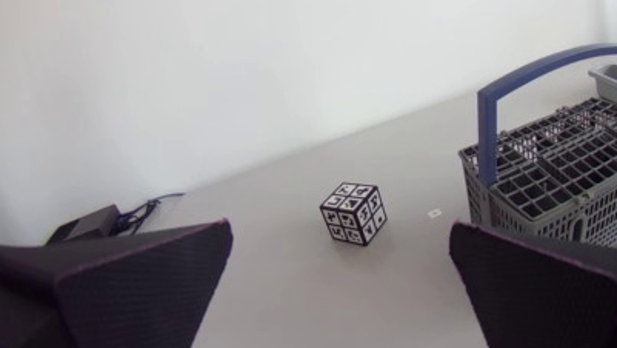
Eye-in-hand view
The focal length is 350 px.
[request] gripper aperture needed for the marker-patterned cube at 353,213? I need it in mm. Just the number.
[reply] 92
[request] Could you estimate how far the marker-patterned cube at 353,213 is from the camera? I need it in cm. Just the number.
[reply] 43.7
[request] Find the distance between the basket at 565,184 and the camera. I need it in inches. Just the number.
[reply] 10.1
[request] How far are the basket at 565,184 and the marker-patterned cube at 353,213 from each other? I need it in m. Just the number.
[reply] 0.260
